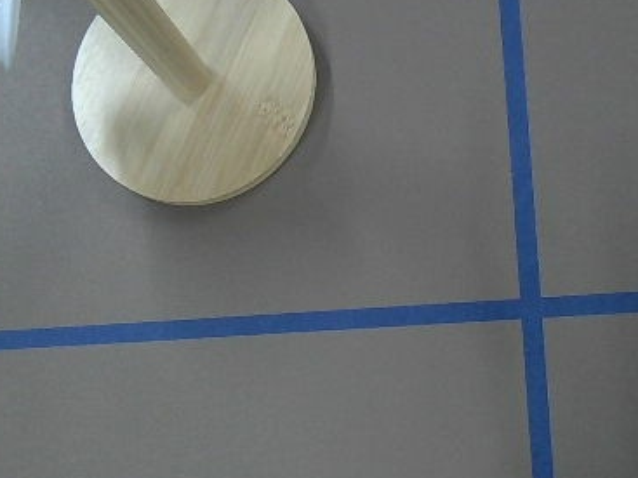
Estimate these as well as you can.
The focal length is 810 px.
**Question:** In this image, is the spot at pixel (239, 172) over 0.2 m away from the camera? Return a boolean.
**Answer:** true

